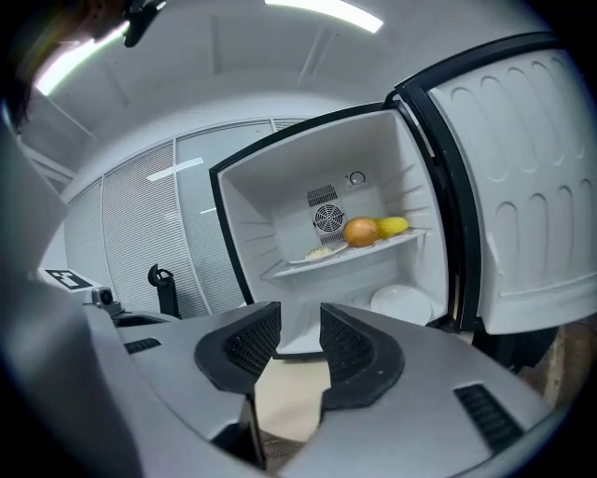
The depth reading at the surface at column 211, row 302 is one thousand seventy-one millimetres.
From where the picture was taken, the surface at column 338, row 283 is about four hundred twenty-seven millimetres away.
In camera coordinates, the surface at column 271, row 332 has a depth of eighty-nine millimetres.
